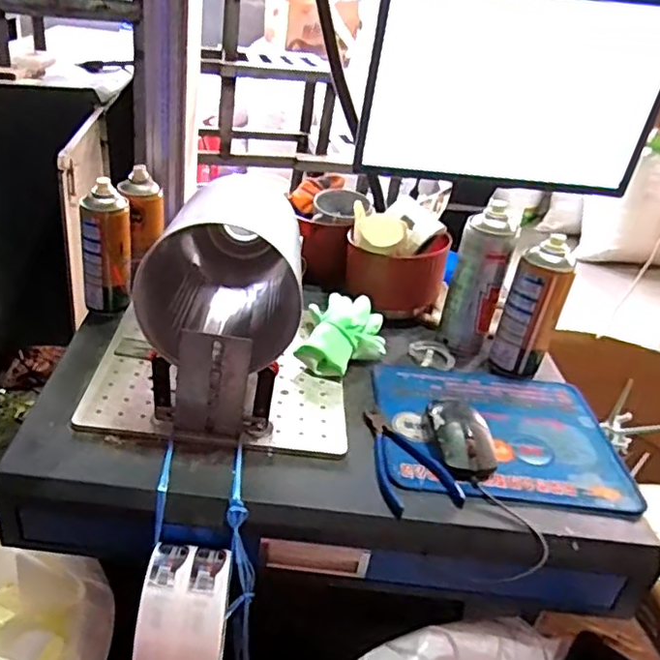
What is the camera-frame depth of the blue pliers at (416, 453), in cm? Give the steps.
Opposite edges: (375, 410), (398, 518)
Actual size across the view ≈ 11.7 cm
Apparent size = √((398 − 375)² + (518 − 410)²) = 110 px
Focal length ≈ 610 px
Distance = focal length × actual size / apparent size = 610 × 11.7 / 110 = 64.9 cm
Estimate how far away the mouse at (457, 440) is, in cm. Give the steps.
Opposite edges: (443, 399), (483, 480)
Actual size across the view ≈ 9.9 cm
Apparent size = √((483 − 443)² + (480 − 399)²) = 90 px
Distance = focal length × actual size / apparent size = 610 × 9.9 / 90 = 67.1 cm
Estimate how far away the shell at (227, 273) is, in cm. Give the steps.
Opposite edges: (249, 174), (249, 372)
Actual size across the view ≈ 23.3 cm
Apparent size = 372 − 174 = 198 px
Distance = focal length × actual size / apparent size = 610 × 23.3 / 198 = 71.8 cm
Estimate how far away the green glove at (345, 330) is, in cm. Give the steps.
Opposite edges: (293, 351), (385, 351)
Actual size across the view ≈ 12.1 cm
Apparent size = 385 − 293 = 92 px
Distance = focal length × actual size / apparent size = 610 × 12.1 / 92 = 80.2 cm
